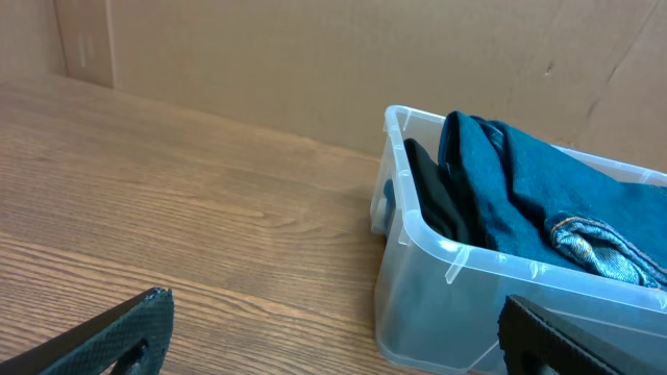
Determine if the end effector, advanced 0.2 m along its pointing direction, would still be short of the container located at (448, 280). nope
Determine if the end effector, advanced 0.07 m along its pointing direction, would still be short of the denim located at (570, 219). yep
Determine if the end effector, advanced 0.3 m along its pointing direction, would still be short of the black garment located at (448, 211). nope
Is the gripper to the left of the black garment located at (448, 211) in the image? yep
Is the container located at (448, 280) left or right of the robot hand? right
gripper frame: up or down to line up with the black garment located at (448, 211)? down
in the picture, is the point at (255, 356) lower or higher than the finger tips lower
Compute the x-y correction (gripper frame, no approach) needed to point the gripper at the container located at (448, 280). 0.069 m to the right / 0.068 m down
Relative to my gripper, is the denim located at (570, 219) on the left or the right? right
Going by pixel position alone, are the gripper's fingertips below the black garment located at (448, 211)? yep
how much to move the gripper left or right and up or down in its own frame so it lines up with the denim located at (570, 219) 0.161 m to the right / 0.048 m down
